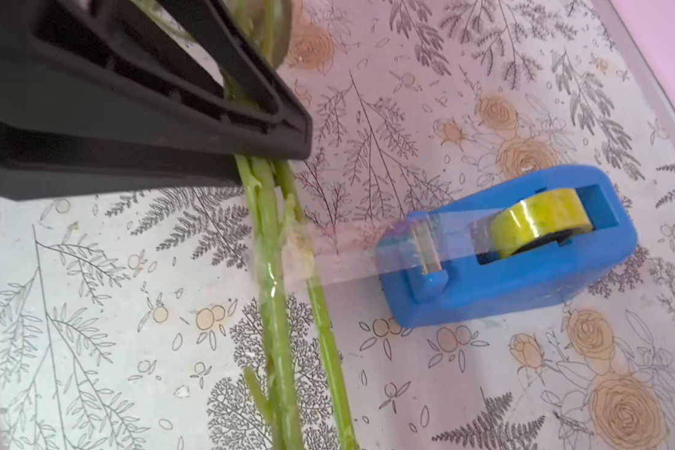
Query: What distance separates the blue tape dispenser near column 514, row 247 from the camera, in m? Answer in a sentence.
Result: In this image, the depth of the blue tape dispenser near column 514, row 247 is roughly 0.196 m.
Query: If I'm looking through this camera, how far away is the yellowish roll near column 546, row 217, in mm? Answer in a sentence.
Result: From the viewpoint of this photo, the yellowish roll near column 546, row 217 is 188 mm away.
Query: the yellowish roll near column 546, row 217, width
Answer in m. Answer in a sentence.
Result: The real-world width of the yellowish roll near column 546, row 217 is close to 0.021 m.
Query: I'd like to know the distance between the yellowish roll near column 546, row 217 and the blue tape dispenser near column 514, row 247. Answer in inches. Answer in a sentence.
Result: A string stretched from the yellowish roll near column 546, row 217 to the blue tape dispenser near column 514, row 247 would measure 0.7 in.
